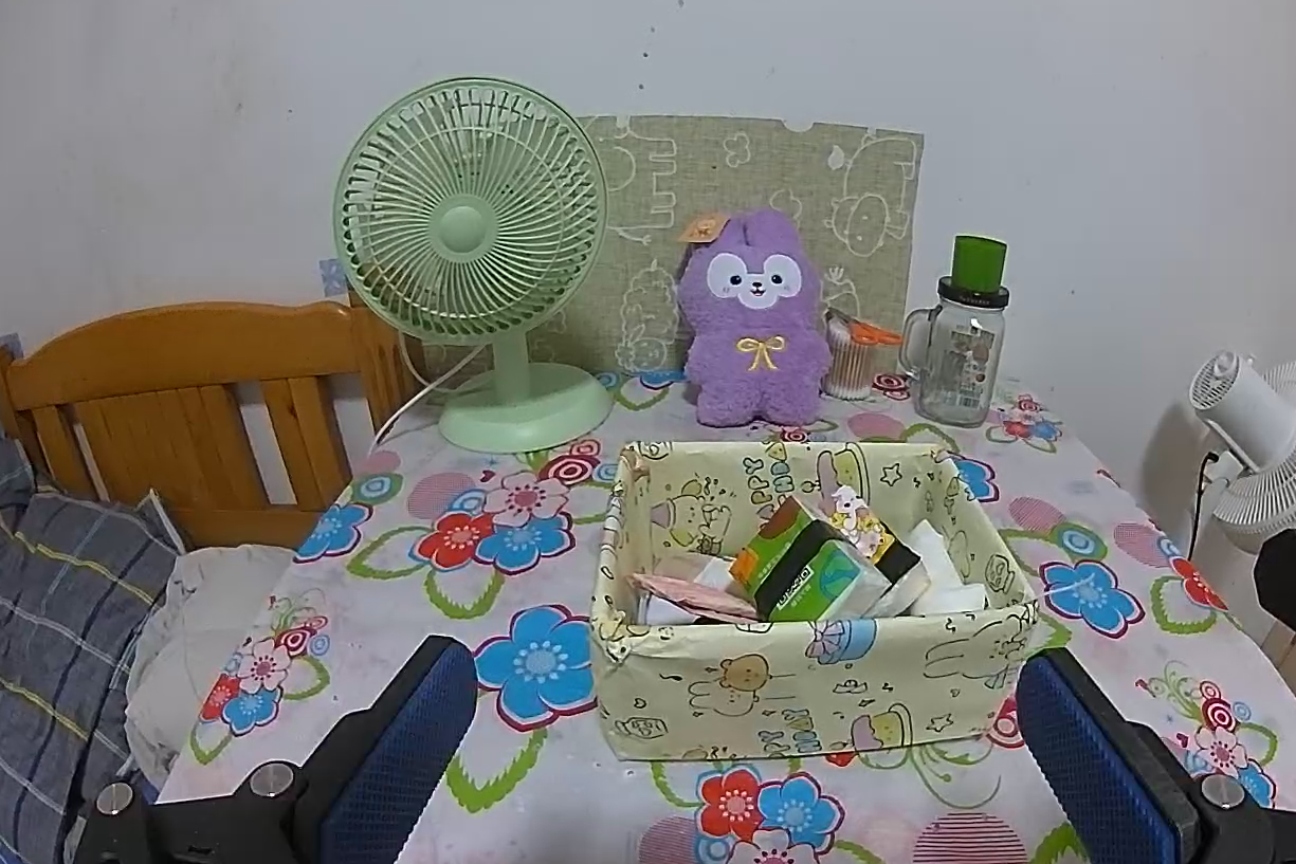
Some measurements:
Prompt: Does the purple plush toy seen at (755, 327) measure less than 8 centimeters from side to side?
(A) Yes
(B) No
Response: (B) No

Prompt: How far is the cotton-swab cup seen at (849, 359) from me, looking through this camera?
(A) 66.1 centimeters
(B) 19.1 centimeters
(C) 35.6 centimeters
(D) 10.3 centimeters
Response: (A) 66.1 centimeters

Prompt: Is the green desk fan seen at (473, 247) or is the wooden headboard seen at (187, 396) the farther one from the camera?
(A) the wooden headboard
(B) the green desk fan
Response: (A) the wooden headboard

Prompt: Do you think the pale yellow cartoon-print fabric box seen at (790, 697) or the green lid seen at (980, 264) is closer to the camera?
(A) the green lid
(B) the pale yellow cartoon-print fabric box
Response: (B) the pale yellow cartoon-print fabric box

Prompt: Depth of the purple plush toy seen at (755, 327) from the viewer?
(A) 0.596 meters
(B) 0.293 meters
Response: (A) 0.596 meters

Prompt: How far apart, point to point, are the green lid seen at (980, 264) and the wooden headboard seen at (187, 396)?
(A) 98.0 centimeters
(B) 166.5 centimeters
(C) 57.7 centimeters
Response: (A) 98.0 centimeters

